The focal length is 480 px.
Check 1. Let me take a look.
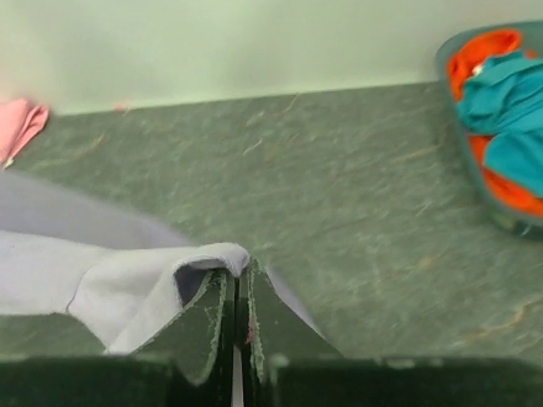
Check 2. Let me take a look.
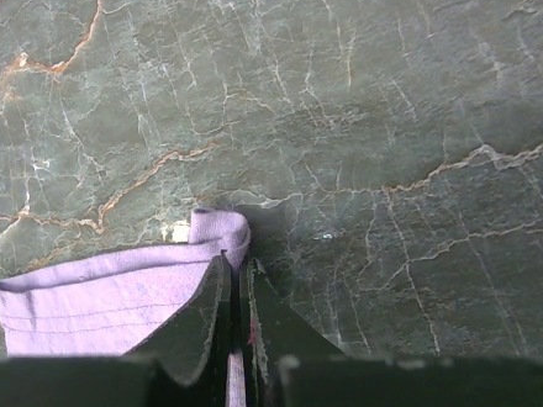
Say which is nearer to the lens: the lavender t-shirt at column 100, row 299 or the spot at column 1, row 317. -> the lavender t-shirt at column 100, row 299
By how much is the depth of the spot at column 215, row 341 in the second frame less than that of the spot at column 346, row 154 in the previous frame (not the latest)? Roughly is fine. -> 25 in
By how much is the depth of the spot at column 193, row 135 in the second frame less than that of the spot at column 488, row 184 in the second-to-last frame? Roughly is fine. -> 16 in
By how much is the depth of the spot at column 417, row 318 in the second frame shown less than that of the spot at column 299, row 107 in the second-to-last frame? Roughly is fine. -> 26 in
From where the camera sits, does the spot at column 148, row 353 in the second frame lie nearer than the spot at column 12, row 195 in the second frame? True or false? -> true
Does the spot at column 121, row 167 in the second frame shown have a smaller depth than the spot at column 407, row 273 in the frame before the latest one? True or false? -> true
